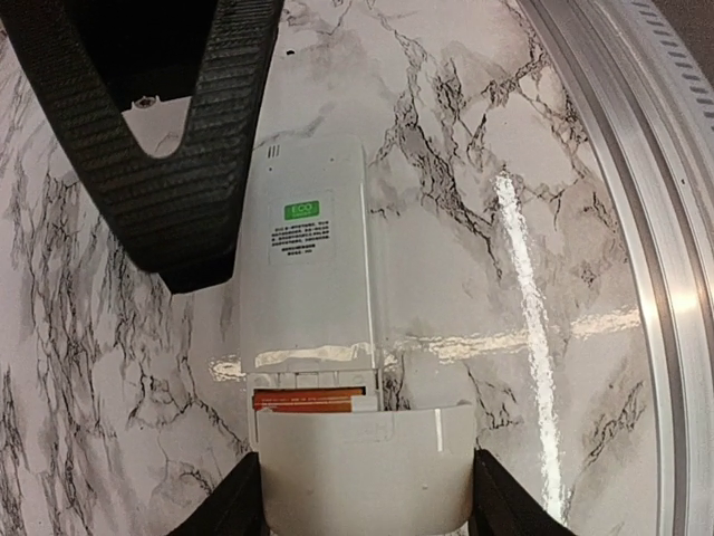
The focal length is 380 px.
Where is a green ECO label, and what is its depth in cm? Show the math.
Location: (308, 209)
Edge pixels: (285, 213), (319, 207)
Size in the image = √((319 − 285)² + (213 − 207)²) = 35 px
Physical size ≈ 1.5 cm
Distance from the camera = focal length × physical size / size in the image = 380 × 1.5 / 35 = 16.3 cm
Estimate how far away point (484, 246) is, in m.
0.155
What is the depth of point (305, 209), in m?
0.152
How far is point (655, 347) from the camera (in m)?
0.133
